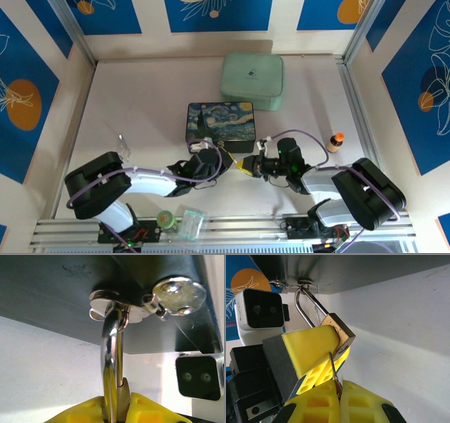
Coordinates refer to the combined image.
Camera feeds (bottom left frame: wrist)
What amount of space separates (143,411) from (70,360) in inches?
3.37

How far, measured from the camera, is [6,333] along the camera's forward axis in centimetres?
10.0

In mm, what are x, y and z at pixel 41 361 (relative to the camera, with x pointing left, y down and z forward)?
(51, 16, 119)

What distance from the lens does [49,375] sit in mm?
124

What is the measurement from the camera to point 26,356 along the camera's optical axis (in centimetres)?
11.0

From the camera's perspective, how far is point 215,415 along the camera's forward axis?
0.509 feet

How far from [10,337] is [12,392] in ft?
0.113

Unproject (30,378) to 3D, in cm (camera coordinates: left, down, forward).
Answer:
(5.6, 2.7, 11.3)

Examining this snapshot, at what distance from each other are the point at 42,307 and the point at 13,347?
40 mm

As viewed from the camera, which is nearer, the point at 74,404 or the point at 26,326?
the point at 26,326

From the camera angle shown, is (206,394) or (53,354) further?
(206,394)

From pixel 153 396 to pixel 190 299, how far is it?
0.263 m

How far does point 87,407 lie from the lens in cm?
7.7

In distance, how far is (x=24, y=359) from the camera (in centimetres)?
10.9

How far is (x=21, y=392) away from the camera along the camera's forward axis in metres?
0.108

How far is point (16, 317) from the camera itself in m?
0.096

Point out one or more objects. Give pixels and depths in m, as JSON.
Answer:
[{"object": "hasp", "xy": [108, 309], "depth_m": 0.066}]
